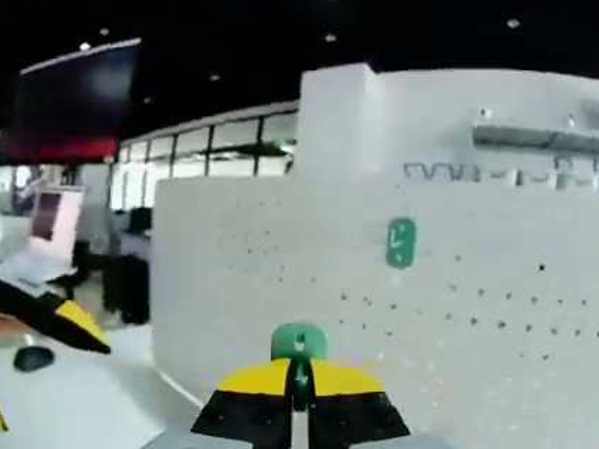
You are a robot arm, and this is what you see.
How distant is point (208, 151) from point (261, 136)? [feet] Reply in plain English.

The distance is about 3.5 feet.

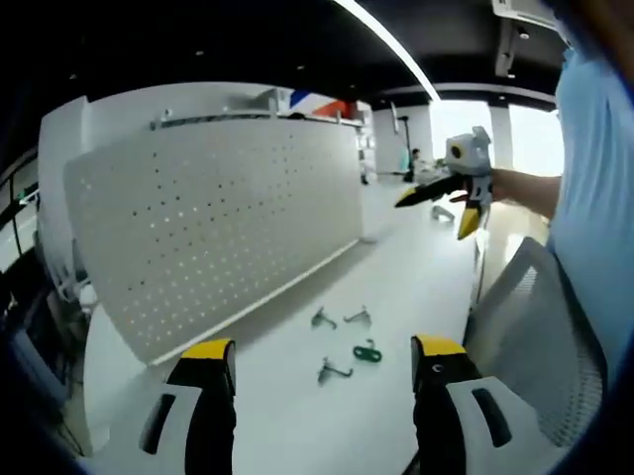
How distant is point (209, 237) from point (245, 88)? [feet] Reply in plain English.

The distance is about 10.8 feet.

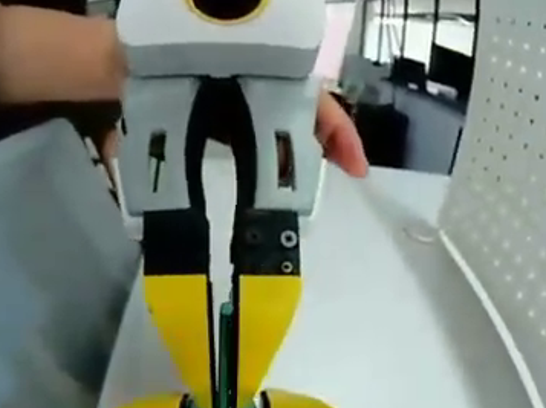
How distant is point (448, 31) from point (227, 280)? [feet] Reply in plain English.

The distance is about 16.5 feet.

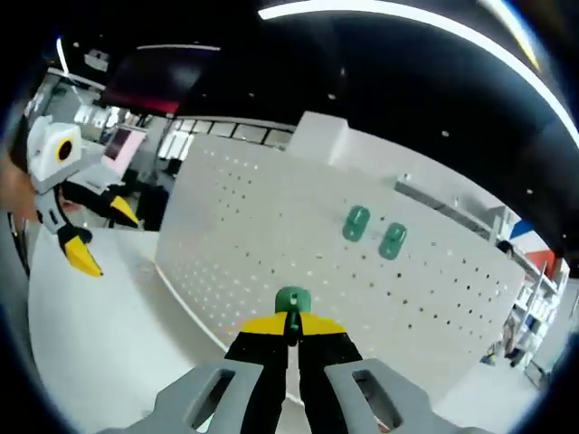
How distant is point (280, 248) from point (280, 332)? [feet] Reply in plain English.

The distance is about 0.6 feet.

